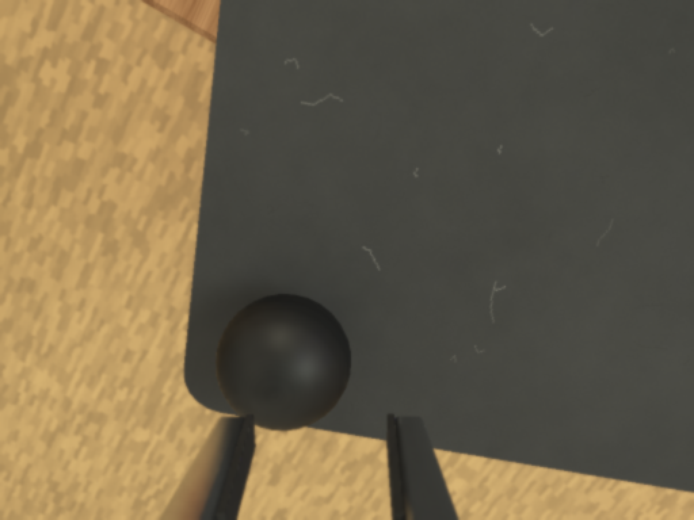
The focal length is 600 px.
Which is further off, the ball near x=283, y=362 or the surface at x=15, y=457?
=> the surface at x=15, y=457
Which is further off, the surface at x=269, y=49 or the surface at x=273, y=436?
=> the surface at x=273, y=436
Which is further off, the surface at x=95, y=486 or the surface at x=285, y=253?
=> the surface at x=95, y=486
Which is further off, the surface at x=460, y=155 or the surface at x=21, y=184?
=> the surface at x=21, y=184
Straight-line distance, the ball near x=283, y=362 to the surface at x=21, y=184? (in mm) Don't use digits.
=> one thousand eighteen millimetres
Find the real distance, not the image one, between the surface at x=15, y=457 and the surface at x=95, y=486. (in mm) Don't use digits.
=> one hundred sixty-four millimetres
